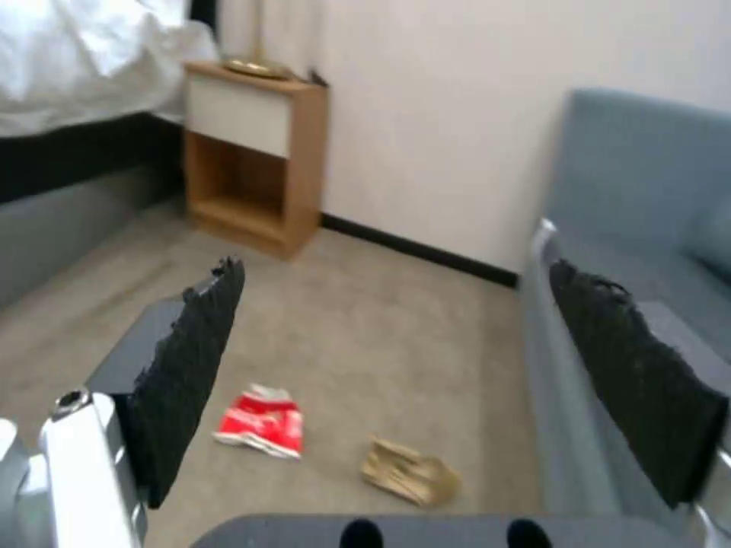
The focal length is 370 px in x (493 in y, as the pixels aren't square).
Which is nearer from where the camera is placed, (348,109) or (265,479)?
(265,479)

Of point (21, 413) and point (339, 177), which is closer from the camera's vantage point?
point (21, 413)

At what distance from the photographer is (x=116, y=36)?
0.906 metres

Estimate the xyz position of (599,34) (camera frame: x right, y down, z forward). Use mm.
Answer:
(725, -567, 1146)

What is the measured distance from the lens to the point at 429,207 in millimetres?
1450

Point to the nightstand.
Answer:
(256,157)

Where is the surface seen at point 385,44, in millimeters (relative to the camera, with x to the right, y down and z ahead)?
(65, -623, 1319)

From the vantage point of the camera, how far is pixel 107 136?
1.108 meters

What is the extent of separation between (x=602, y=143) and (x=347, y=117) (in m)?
0.864

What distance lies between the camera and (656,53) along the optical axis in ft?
3.684

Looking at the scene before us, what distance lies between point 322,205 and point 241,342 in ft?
2.349

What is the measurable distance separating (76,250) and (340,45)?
99.4cm

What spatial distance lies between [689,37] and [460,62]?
66.0 cm

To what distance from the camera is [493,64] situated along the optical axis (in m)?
1.249

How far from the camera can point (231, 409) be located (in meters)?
0.749

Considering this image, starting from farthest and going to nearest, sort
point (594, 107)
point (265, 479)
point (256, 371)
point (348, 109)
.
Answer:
point (348, 109) → point (594, 107) → point (256, 371) → point (265, 479)

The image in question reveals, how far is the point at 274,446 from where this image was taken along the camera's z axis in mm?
723

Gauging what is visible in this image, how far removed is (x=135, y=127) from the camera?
1.216 m
